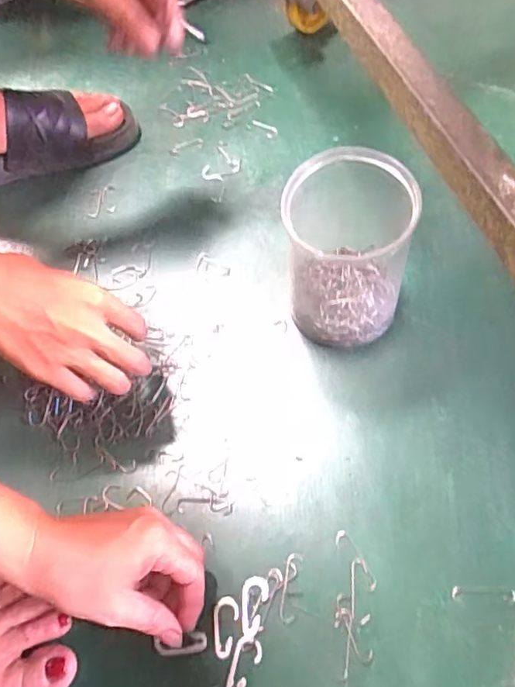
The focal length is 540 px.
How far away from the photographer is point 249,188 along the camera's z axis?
0.599 metres

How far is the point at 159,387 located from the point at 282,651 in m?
0.230

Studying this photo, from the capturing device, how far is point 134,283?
548mm

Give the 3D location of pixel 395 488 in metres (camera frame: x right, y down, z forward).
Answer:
(0.107, 0.113, 0.419)

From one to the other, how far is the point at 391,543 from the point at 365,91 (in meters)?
0.512

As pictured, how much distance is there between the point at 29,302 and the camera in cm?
36.6

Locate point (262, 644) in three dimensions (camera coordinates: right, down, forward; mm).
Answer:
(4, 207, 370)

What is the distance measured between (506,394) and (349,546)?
0.602 ft

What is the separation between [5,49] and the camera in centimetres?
76.9

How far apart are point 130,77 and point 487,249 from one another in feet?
1.704

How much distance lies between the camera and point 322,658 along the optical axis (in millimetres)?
363

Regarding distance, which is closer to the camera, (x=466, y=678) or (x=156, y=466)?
(x=466, y=678)

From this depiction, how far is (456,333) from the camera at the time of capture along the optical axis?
49.1 centimetres

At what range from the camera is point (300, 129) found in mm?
645

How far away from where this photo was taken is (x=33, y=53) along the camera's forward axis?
76.8cm

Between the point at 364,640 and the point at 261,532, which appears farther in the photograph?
the point at 261,532

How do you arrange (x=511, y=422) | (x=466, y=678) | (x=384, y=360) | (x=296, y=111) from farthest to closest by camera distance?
(x=296, y=111)
(x=384, y=360)
(x=511, y=422)
(x=466, y=678)

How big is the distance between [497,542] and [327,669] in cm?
15.0

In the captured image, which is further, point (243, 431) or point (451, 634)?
point (243, 431)

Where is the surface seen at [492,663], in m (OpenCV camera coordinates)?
(0.154, 0.210, 0.354)

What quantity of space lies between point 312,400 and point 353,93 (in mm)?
407

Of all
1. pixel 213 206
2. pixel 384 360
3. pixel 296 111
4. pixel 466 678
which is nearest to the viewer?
pixel 466 678

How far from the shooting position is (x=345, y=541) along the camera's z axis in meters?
0.400
